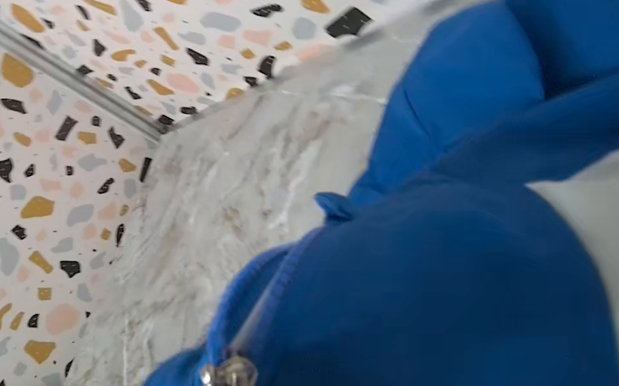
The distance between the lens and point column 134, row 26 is 622 millimeters.
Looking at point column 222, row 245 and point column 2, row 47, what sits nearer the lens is point column 222, row 245.
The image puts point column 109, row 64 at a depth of 734 millimeters.
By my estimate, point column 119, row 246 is 769 millimeters from the camera.
